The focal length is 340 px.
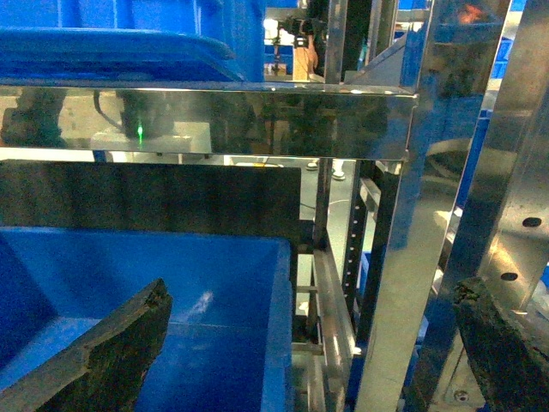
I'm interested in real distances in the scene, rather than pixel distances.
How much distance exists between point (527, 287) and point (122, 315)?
0.318 meters

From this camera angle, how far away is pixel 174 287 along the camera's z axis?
547 mm

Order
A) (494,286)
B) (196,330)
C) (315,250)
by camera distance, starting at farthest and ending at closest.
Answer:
1. (315,250)
2. (196,330)
3. (494,286)

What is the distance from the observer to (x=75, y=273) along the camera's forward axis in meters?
0.549

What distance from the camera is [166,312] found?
0.320ft

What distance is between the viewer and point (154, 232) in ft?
1.728

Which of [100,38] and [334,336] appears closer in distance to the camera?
[100,38]

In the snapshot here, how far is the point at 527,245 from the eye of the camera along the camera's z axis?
263 mm

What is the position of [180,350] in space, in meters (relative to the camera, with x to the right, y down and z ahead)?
(-0.150, 0.211, 0.524)

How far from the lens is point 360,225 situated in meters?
0.937

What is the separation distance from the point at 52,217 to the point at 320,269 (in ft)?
1.919

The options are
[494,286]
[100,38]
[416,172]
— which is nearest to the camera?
[100,38]

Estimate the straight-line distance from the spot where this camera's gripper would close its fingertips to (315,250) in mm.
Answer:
853

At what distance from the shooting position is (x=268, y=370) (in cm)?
29.1

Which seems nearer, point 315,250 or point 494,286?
point 494,286

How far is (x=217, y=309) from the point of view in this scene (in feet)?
1.825

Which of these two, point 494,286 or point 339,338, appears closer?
point 494,286

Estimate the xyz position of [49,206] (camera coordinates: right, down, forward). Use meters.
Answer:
(-0.356, -0.009, 0.533)

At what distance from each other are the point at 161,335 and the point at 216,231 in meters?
0.435

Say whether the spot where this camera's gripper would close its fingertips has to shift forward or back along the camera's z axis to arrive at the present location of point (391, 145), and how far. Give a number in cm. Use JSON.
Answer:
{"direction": "forward", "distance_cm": 9.6}

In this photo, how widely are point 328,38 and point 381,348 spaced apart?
2.383ft

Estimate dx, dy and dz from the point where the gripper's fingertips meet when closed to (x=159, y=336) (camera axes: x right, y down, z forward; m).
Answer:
(-0.040, 0.010, -0.010)

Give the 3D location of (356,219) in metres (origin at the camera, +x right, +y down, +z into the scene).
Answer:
(0.210, 0.019, 0.935)

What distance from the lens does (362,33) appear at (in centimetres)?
84.2

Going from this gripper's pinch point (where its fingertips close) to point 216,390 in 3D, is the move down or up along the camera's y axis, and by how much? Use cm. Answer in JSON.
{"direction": "down", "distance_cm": 22.0}

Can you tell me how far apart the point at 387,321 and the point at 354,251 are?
73.0 centimetres

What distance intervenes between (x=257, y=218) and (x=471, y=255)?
0.300 m
